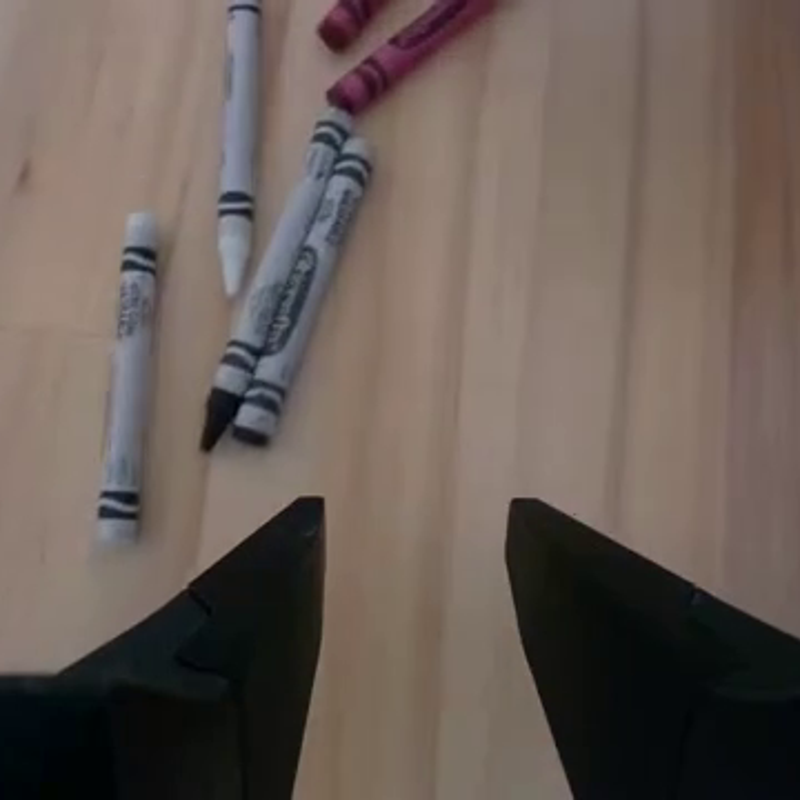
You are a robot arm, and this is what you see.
the magenta crayon at (352, 92) offset from gripper (L/R) = 14 mm left
the magenta crayon at (352, 92) distance to camera = 180 mm
